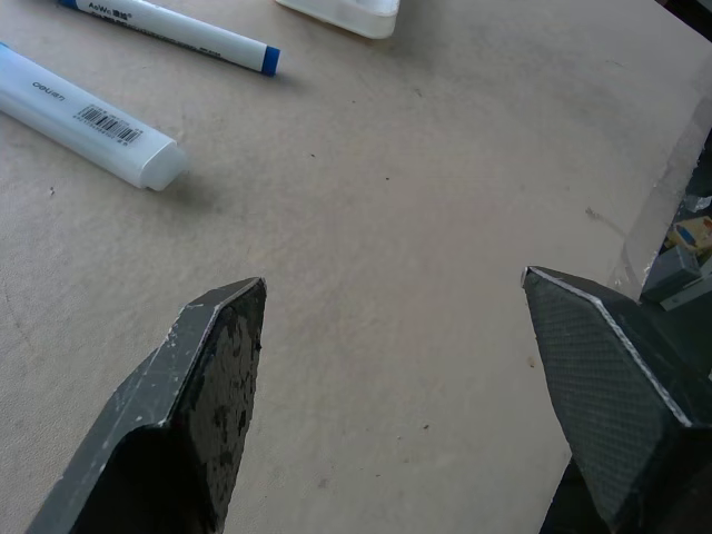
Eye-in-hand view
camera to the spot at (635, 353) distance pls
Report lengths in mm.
64 mm

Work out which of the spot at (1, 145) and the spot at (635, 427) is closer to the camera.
The spot at (635, 427)

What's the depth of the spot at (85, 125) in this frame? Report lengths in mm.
158 mm

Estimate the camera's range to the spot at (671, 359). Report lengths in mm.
63 mm

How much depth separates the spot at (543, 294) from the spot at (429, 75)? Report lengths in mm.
188 mm

